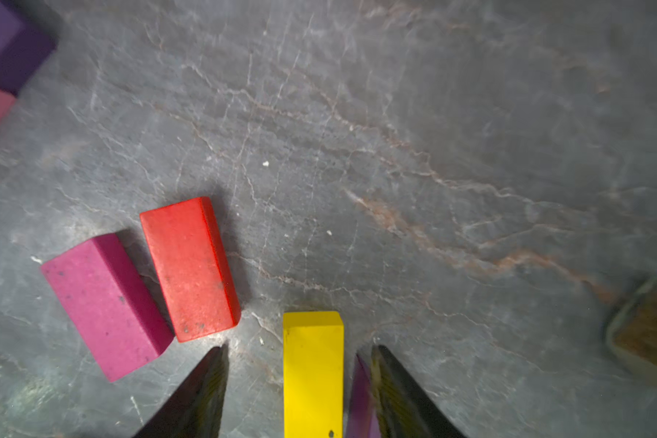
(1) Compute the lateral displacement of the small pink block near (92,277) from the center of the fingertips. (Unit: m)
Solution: 0.096 metres left, approximately.
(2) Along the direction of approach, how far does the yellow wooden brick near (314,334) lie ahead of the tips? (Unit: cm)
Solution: Estimated 2.1 centimetres.
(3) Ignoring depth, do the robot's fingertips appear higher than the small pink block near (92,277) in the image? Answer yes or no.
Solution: No.
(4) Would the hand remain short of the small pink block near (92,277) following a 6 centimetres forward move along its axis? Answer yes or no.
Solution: no
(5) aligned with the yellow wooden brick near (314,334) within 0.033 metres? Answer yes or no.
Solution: yes
